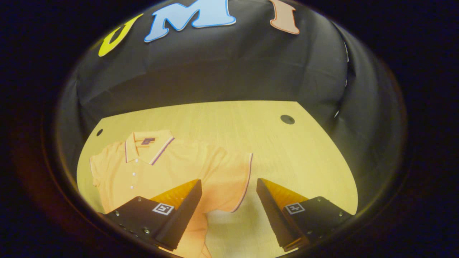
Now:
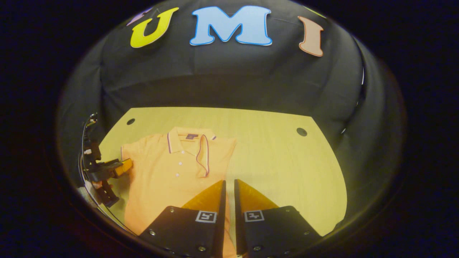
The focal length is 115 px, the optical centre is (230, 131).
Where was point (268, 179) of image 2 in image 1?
[246, 191]
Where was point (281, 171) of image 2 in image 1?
[265, 177]
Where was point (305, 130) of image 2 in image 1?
[292, 117]
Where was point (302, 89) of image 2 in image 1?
[280, 69]
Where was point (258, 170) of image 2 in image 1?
[229, 179]
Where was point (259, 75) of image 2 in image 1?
[223, 58]
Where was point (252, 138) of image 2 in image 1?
[221, 134]
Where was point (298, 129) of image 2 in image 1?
[283, 117]
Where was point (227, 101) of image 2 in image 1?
[191, 95]
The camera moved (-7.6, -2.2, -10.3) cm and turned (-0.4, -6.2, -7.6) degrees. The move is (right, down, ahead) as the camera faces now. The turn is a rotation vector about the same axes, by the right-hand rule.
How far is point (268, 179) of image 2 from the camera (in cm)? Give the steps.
Same point in image 1: (246, 191)
Lens distortion: too large to triangulate
Depth ≈ 28.9 cm
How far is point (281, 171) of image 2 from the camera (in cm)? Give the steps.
Same point in image 1: (265, 177)
Lens distortion: too large to triangulate
Depth ≈ 30.8 cm
